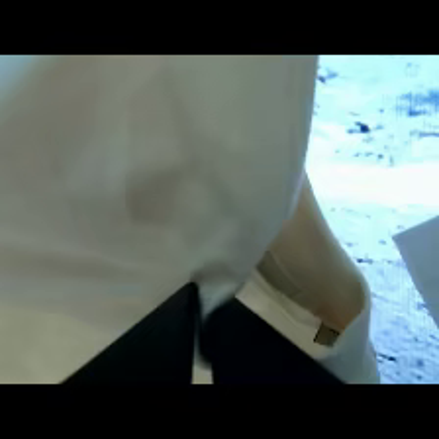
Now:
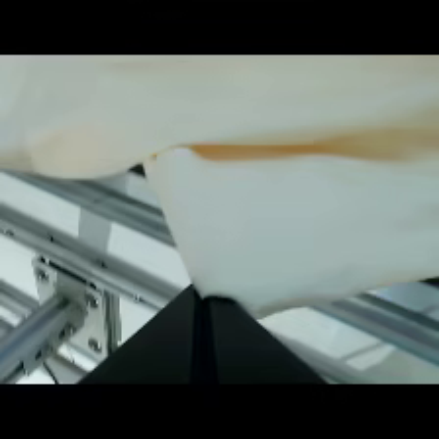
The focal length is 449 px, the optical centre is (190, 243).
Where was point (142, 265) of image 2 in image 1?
out of view
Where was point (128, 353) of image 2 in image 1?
on the gripper
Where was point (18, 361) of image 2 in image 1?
out of view
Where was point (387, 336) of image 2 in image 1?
out of view
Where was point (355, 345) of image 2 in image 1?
out of view
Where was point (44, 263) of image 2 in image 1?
out of view
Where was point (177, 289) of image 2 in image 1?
out of view
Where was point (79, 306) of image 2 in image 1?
out of view
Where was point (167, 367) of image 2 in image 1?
on the gripper
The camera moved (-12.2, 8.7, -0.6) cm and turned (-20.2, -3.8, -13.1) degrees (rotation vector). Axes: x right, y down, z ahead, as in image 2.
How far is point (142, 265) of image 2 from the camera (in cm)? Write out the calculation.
Same point in image 1: out of view, so can't triangulate
Depth by eye ≈ 43.2 cm
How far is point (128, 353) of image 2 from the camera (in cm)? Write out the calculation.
Same point in image 1: it moves with the camera, so can't triangulate
Depth by eye ≈ 10.9 cm
